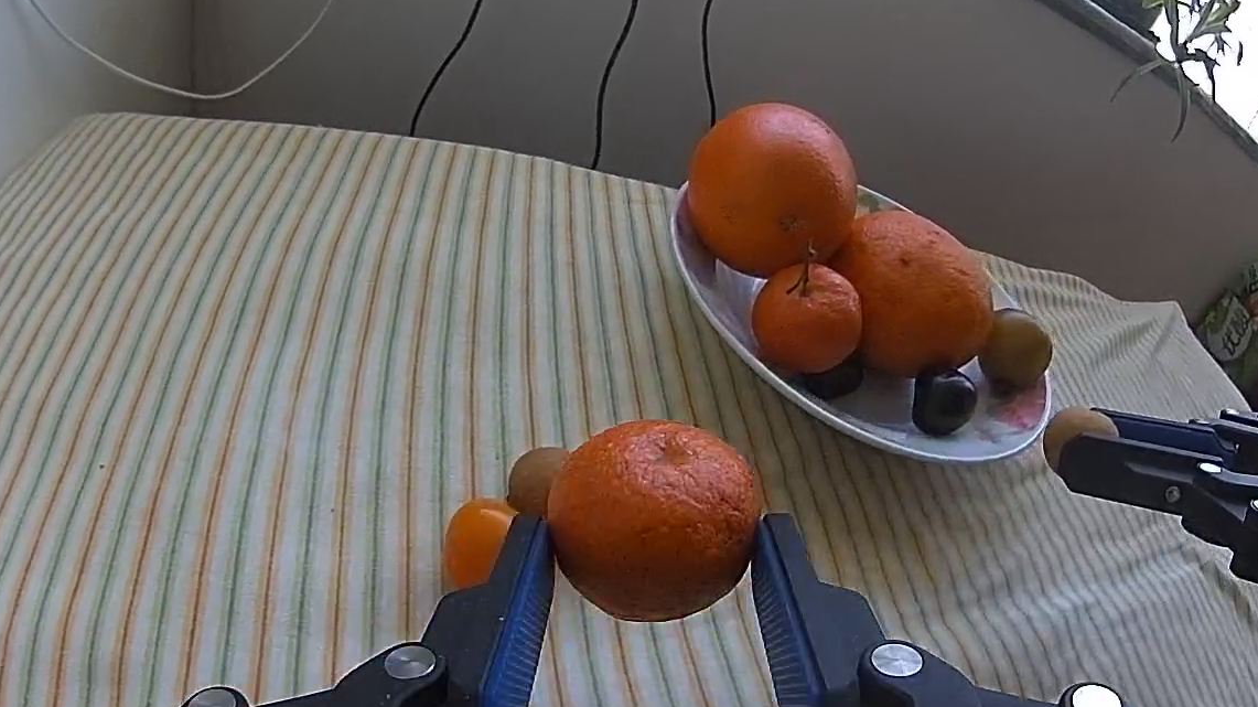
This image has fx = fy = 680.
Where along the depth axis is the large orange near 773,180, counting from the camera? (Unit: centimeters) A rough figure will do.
The camera is 22 cm from the large orange near 773,180.
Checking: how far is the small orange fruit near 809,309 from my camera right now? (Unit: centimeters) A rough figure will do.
The camera is 21 cm from the small orange fruit near 809,309.
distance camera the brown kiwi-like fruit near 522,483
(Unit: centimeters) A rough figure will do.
I'd estimate 17 cm.
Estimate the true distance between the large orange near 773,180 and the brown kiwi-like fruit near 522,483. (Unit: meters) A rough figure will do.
Somewhere around 0.13 m.
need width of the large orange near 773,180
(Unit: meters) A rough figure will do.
Best guess: 0.06 m.
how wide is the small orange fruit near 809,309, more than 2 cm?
Yep.
